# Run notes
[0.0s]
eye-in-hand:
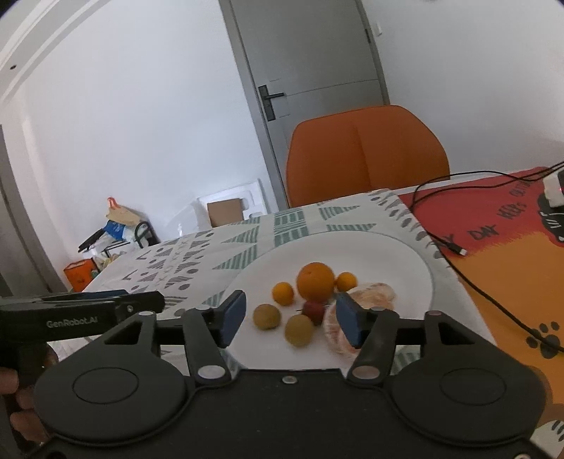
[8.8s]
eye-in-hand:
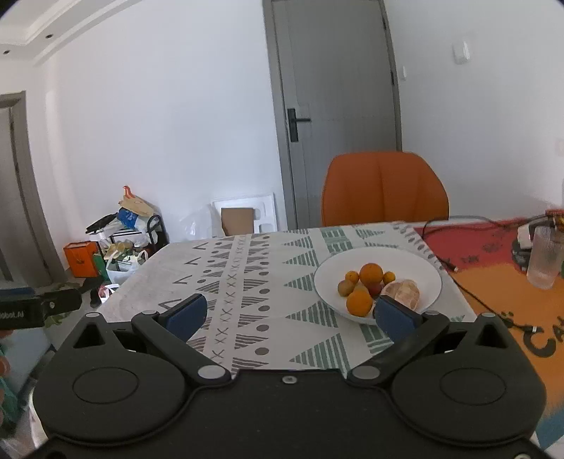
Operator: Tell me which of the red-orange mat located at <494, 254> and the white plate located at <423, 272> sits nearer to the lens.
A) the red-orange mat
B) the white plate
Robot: B)
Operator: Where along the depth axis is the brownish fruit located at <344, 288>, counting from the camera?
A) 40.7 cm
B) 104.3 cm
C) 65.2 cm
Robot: A)
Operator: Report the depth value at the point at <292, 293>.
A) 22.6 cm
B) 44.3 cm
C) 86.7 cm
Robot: B)
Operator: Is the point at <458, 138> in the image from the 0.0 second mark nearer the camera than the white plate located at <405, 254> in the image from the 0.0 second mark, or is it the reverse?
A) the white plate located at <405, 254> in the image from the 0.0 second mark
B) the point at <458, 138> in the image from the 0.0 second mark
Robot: A)
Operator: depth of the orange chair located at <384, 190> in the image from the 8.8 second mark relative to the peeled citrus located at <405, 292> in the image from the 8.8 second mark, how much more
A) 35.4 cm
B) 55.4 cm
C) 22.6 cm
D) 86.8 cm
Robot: B)
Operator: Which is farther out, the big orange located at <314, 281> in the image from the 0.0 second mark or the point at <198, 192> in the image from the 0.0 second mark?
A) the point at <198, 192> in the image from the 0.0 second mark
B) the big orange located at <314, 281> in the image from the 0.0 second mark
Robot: A)
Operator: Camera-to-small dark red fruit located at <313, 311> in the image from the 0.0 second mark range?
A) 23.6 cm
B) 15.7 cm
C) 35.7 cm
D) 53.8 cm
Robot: A)
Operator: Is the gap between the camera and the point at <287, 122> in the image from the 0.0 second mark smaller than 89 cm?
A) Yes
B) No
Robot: B)
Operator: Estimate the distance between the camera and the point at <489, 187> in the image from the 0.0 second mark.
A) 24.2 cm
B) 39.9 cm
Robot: B)
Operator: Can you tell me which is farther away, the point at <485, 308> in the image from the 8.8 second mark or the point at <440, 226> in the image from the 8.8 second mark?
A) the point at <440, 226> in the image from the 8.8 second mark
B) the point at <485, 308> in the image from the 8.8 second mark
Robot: A)
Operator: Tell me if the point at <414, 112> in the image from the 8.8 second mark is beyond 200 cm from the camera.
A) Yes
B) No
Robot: B)
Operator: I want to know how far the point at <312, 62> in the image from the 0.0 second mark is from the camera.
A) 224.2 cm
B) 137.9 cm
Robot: B)
